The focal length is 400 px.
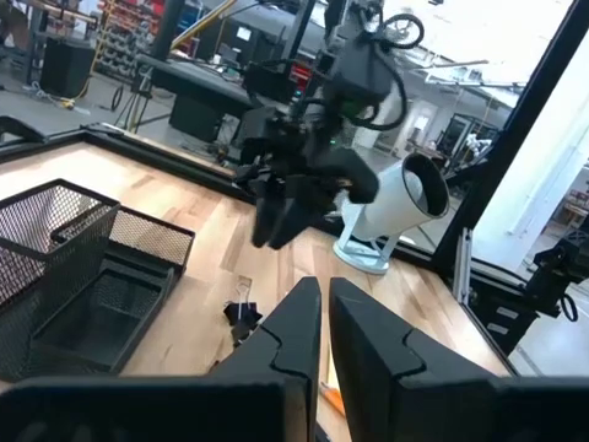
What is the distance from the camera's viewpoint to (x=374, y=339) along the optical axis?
0.070 m

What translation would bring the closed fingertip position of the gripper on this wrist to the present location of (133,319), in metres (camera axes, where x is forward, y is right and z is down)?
(0.230, -0.148, 0.065)

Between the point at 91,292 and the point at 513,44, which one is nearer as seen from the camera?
the point at 91,292

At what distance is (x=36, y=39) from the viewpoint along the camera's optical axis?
10.924 feet

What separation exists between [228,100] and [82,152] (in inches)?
20.05

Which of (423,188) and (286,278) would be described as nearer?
(286,278)

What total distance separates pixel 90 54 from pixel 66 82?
0.329 metres

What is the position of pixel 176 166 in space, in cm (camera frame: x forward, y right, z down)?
(72.2, -21.6, -9.9)

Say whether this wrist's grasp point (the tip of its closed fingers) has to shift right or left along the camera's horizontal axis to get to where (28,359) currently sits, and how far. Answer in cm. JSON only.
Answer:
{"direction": "left", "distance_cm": 19.0}

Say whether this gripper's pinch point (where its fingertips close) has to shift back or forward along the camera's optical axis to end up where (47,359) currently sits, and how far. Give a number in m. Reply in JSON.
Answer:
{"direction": "forward", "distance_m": 0.161}

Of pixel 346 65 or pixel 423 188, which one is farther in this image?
pixel 423 188

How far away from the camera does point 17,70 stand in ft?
11.207

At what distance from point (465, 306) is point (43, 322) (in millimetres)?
600

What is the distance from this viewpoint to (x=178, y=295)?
40.6 cm

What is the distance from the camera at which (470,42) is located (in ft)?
10.661

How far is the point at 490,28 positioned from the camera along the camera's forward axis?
319.1 centimetres

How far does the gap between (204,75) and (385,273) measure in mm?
789

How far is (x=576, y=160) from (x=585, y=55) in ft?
2.714

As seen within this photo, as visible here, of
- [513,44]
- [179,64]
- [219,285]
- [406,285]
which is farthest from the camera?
[513,44]

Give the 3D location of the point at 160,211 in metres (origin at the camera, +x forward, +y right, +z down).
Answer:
(0.553, -0.188, -0.013)

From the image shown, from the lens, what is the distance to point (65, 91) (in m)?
3.332

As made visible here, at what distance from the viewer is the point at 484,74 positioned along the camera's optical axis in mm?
3304

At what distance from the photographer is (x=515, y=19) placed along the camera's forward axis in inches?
123.36

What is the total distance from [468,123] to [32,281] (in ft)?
11.829

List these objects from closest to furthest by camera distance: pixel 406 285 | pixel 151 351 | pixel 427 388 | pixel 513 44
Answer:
pixel 427 388 < pixel 151 351 < pixel 406 285 < pixel 513 44

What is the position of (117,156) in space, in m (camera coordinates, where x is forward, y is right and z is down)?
(0.664, -0.299, -0.108)

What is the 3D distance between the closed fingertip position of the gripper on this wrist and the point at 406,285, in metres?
0.567
